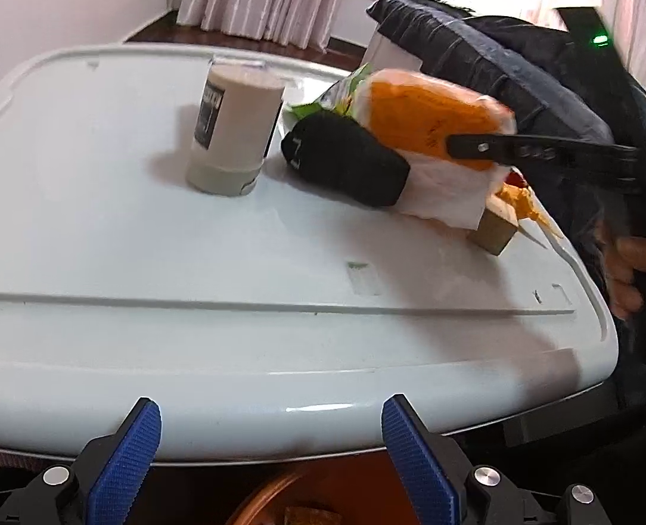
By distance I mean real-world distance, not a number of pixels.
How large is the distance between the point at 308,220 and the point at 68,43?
97.3cm

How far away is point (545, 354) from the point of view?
23.1cm

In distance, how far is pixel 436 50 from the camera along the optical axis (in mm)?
772

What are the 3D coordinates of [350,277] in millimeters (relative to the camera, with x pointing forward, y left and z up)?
(209, -16, -9)

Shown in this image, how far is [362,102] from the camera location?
0.843 feet

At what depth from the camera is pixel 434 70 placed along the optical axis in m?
0.762

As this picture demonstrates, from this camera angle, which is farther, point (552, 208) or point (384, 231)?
point (552, 208)

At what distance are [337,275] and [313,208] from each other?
58mm

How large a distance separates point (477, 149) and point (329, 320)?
0.160 meters

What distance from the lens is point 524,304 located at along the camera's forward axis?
10.25 inches

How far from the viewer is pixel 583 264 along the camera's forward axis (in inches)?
14.08

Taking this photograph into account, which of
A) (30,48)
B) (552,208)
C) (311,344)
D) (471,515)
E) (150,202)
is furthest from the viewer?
(30,48)

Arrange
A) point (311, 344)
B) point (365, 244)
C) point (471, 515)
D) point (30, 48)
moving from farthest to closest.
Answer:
point (30, 48) → point (365, 244) → point (311, 344) → point (471, 515)

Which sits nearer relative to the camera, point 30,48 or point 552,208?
point 552,208

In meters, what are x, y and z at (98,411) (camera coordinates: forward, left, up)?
(0.110, 0.084, -0.055)

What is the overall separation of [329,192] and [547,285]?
0.722 feet

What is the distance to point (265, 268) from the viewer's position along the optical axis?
0.192 m

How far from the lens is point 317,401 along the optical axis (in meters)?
0.147

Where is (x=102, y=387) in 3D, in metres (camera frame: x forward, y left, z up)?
(0.116, 0.085, -0.047)

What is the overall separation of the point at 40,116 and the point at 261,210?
0.217 m

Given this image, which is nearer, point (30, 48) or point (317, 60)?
point (30, 48)

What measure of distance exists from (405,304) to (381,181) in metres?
0.092

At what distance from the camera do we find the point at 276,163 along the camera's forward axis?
266 mm
